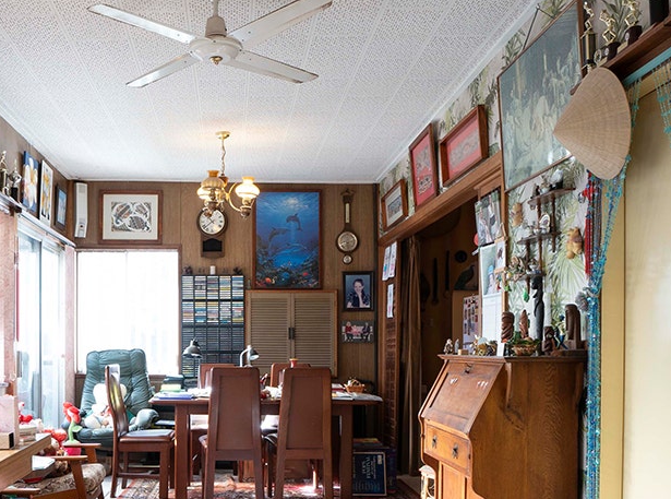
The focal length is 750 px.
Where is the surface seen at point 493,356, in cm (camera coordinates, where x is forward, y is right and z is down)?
(354, 71, 50)

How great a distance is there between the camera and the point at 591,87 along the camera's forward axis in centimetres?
318

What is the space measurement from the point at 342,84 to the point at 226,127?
3.95ft

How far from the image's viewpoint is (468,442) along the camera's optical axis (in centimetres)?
325

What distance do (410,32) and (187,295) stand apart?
4.06 m

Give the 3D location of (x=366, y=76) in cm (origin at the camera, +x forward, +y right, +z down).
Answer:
(513, 16, -108)

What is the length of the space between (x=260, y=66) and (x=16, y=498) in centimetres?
247

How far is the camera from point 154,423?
256 inches

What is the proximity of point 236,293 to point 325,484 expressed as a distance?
2.76 meters

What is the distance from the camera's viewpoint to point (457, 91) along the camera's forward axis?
5.43 m

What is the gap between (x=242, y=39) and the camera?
12.5 feet

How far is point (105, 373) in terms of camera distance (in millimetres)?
6867

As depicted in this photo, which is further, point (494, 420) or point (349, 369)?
point (349, 369)

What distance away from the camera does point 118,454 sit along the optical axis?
578cm

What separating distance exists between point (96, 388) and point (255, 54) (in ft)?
13.6

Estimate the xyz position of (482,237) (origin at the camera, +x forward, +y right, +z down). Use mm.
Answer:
(4940, 888, -47)

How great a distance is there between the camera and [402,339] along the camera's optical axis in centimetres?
723

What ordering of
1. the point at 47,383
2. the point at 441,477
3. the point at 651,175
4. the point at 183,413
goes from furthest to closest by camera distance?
the point at 47,383, the point at 183,413, the point at 441,477, the point at 651,175

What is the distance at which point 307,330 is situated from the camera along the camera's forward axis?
780cm

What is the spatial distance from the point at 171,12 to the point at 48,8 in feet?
2.07

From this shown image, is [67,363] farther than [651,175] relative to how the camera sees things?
Yes

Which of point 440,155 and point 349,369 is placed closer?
point 440,155

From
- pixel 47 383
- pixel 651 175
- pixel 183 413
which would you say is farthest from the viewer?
pixel 47 383
